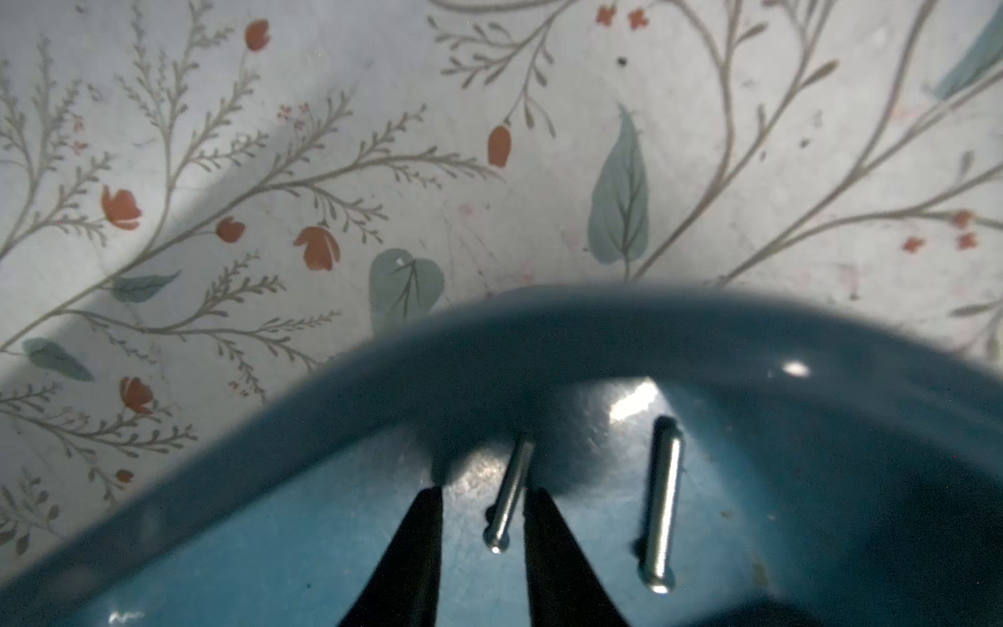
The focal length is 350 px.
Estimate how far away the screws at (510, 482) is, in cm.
10.6
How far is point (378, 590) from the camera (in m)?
0.063
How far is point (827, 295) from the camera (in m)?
0.085
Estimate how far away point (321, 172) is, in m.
0.091
